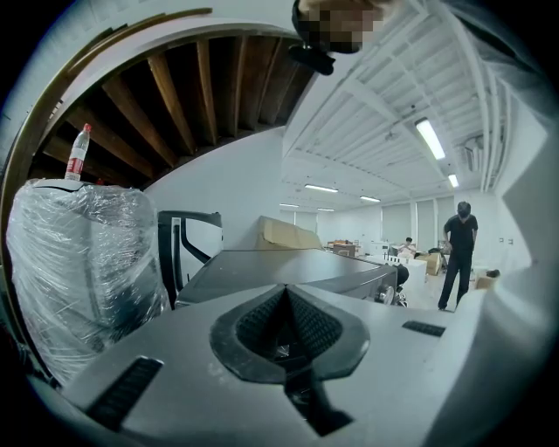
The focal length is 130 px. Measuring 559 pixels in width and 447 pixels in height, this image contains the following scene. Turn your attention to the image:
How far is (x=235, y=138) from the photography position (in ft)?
4.643

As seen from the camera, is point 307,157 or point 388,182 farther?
point 388,182

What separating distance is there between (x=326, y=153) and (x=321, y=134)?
1.913 ft

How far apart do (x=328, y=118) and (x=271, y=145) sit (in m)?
0.943

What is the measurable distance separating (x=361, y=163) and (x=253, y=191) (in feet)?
8.735

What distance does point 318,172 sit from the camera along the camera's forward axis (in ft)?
10.624

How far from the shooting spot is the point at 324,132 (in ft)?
6.125

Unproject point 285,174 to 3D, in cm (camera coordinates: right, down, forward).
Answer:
(8.3, -130.4, 347.6)

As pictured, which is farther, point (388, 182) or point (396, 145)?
point (388, 182)

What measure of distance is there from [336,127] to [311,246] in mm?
1897

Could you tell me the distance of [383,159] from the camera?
2.307m

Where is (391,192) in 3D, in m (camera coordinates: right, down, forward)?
(4.075, -1.093, 4.023)

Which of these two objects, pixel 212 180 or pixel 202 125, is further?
pixel 212 180

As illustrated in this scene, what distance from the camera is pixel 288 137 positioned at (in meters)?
1.765

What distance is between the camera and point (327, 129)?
1794 mm

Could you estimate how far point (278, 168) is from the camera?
168.3 cm

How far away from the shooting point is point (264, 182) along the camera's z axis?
63.64 inches

